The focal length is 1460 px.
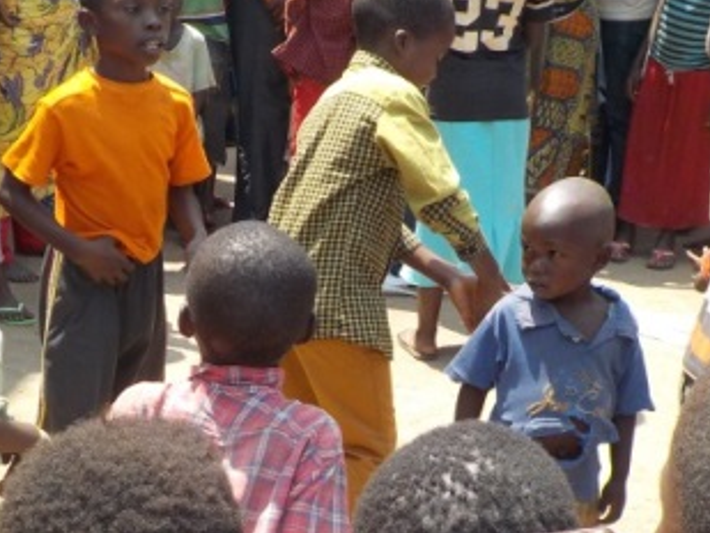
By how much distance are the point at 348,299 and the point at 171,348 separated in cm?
208

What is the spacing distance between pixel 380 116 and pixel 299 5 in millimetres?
2822

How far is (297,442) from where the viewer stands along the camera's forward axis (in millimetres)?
2446

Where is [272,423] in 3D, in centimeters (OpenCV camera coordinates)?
(-14, 27, 247)

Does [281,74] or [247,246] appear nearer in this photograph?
[247,246]

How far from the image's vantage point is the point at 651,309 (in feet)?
20.9

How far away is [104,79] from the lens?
372cm

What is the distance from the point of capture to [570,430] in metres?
3.11

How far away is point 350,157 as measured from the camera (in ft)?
12.0

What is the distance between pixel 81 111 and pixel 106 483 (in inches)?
78.2

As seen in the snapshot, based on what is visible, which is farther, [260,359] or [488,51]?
[488,51]

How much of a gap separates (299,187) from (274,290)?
1135 mm

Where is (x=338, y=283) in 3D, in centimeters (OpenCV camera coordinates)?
(-4, 4, 360)

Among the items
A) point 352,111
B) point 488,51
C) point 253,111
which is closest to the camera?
point 352,111

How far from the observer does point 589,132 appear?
728 centimetres

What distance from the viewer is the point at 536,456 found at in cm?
201

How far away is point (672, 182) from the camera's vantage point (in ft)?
23.1

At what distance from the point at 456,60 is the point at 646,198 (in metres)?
1.82

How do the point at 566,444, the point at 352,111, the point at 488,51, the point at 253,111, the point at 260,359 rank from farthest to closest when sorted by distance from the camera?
the point at 253,111, the point at 488,51, the point at 352,111, the point at 566,444, the point at 260,359

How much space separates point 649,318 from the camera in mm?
6222

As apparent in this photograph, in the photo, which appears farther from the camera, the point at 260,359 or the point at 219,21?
the point at 219,21

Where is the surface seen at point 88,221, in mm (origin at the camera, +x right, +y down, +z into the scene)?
(-681, -115, 3694)

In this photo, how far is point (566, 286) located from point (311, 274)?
0.72m
